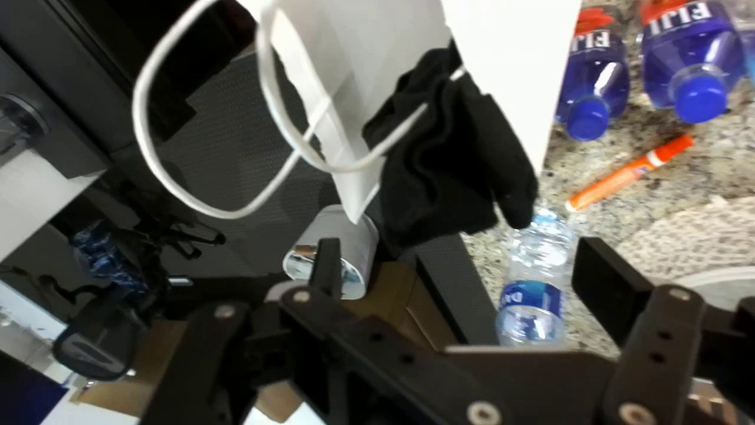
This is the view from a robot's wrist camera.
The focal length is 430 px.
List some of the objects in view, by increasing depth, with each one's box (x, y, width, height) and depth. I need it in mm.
- black cloth: [363, 45, 174, 202], 168 mm
- white paper bag: [272, 0, 178, 223], 272 mm
- blue Fiji water bottle: [640, 0, 105, 123], 325 mm
- blue Fiji water bottle: [556, 6, 74, 135], 360 mm
- orange marker: [566, 135, 128, 77], 400 mm
- clear plastic water bottle: [496, 207, 77, 139], 421 mm
- beige woven placemat: [617, 197, 138, 85], 446 mm
- white plate: [675, 266, 80, 44], 472 mm
- white cylindrical container: [283, 204, 96, 95], 2051 mm
- cardboard box: [71, 263, 386, 160], 2113 mm

